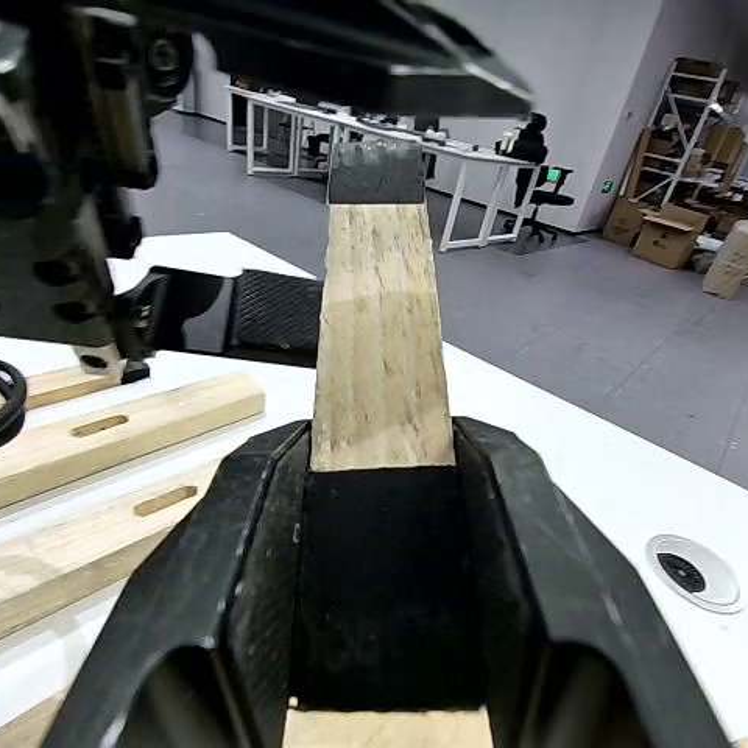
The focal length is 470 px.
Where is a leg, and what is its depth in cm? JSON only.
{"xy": [381, 310], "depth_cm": 10.9}
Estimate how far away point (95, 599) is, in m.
0.216
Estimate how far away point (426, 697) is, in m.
0.067
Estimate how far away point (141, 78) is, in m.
0.093
